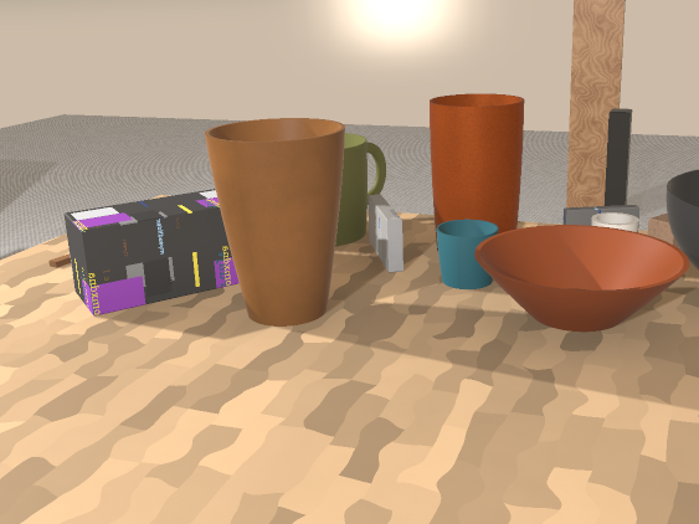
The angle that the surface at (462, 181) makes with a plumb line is 2°.
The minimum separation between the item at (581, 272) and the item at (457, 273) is 0.4 cm.
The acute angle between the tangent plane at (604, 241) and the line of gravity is 40°.
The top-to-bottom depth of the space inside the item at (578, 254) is 3.6 cm.
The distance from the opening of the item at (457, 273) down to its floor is 3.6 cm.
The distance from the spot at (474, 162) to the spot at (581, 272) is 11.7 cm.
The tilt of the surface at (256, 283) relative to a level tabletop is 80°.
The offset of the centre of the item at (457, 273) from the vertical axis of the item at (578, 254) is 9.4 cm.
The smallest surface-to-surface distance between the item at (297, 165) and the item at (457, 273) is 8.0 cm.
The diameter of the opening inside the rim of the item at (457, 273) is 4.3 cm.
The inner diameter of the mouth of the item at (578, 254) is 12.9 cm.
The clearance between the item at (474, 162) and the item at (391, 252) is 3.6 cm.
